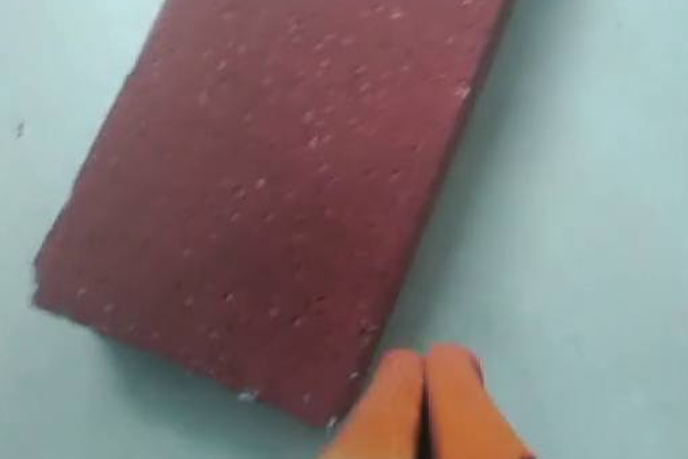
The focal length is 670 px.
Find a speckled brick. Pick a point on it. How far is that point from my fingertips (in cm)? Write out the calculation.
Where the fingertips would meet: pixel (429, 397), depth ≈ 12.0 cm
Speckled brick: pixel (235, 234), depth ≈ 23.2 cm
Ahead = object depth - fingertip depth = 23.2 - 12.0 = 11.2 cm
Right of the fingertips ≈ -6.8 cm
Down from the fingertips ≈ -2.7 cm
Distance = √(ahead² + right² + down²) = √(11.2² + (-6.8)² + (-2.7)²) = 13.4 cm
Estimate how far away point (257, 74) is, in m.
0.241
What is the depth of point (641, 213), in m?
0.283
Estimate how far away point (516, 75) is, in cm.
29.4
